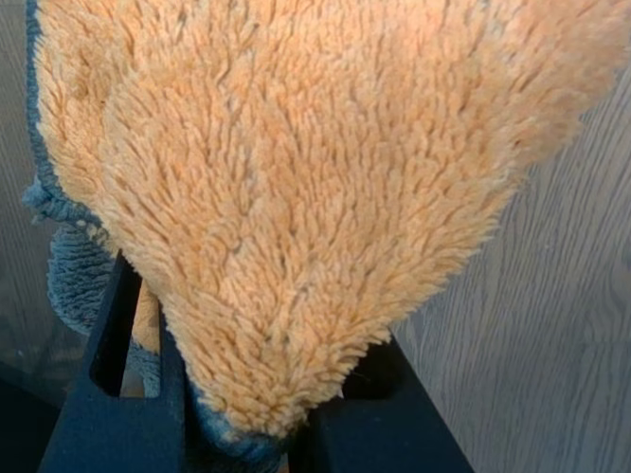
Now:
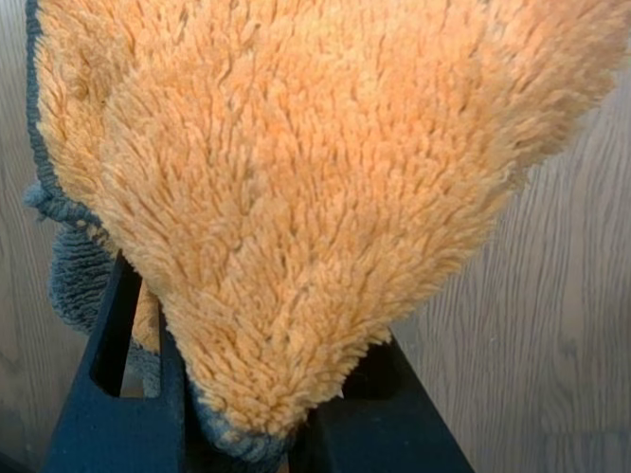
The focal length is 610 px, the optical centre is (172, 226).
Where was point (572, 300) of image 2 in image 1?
out of view
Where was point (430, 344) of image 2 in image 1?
[473, 251]
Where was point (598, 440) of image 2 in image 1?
out of view
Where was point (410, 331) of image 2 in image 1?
hidden
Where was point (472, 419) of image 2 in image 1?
[507, 328]
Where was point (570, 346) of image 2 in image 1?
out of view
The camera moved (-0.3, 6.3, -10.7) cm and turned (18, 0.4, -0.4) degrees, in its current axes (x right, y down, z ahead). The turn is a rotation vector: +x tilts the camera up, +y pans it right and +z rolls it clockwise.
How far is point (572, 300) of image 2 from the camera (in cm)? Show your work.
In image 1: out of view, so can't triangulate
Estimated depth ≈ 55.3 cm
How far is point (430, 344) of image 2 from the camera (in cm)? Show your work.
In image 1: (473, 251)
Lens distortion: small
Without the rotation = (473, 251) rotated by (-18, -0.4, 0.4) degrees = (486, 454)
Shift in y = 454 - 344 = 110 px
Pixels from centre = 454 - 226 = 228 px
Depth = (focal length × move down - pixels from centre × move ahead) / shift = (610 × 6.3 - 228 × (-10.7)) / 110 = (3843 - (-2439.6)) / 110 = 6282.6 / 110 = 57.1 cm
